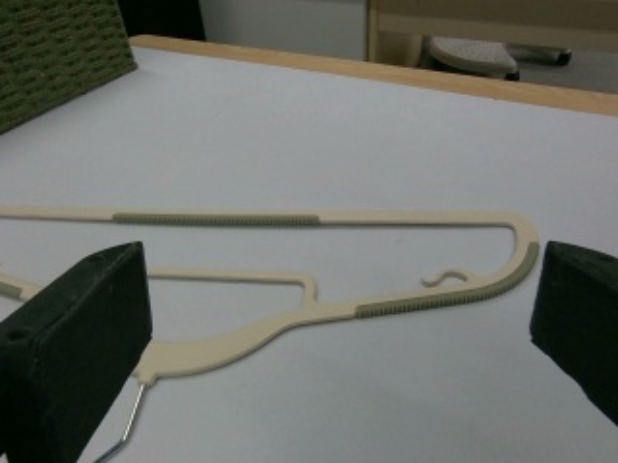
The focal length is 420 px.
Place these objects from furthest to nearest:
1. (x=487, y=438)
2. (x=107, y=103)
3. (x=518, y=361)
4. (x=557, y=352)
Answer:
1. (x=107, y=103)
2. (x=518, y=361)
3. (x=487, y=438)
4. (x=557, y=352)

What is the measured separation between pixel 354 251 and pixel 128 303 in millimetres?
189

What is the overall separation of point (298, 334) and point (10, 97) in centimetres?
39.4

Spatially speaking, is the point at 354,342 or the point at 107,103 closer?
the point at 354,342

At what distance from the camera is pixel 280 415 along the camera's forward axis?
0.609 ft

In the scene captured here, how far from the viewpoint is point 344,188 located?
30.8 cm

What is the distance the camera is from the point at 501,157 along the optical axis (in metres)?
0.321

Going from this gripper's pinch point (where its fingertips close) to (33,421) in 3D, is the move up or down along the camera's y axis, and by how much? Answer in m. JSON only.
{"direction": "down", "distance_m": 0.020}

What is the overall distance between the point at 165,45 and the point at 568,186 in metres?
0.566

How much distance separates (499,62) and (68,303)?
1927 mm

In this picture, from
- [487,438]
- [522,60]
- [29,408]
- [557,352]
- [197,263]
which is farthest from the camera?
[522,60]

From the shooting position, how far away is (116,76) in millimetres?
503

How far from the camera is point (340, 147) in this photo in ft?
1.143

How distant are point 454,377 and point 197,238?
175 millimetres

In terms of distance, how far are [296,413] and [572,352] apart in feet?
0.427

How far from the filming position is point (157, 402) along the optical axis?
194 mm

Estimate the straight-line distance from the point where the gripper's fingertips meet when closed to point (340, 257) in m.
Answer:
0.144

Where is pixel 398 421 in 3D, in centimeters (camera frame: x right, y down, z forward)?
(3.8, 8.2, 18.0)

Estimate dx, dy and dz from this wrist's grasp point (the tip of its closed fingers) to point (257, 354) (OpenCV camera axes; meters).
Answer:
(-0.033, 0.055, 0.098)

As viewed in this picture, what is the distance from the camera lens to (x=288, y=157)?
34.5 centimetres

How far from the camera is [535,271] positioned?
23.6 centimetres

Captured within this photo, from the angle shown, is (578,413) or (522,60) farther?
(522,60)

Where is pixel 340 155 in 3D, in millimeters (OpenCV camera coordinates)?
(26, -62, 340)

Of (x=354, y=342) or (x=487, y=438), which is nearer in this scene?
(x=487, y=438)

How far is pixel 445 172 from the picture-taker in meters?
0.311

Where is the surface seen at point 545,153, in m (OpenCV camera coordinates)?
(0.180, -0.060, 0.321)

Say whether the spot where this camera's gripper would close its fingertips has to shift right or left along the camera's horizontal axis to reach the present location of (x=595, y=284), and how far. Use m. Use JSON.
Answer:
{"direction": "right", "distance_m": 0.046}
